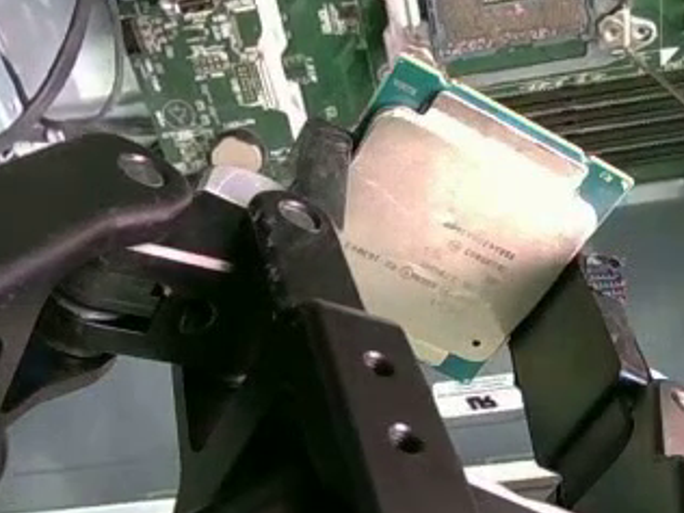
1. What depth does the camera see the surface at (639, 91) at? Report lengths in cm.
31.8
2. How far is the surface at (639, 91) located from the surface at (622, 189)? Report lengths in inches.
7.6
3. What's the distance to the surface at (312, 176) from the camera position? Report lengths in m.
0.132
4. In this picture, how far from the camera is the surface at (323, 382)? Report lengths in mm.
83
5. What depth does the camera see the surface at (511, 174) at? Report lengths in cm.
13.9
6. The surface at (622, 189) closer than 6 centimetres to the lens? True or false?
false
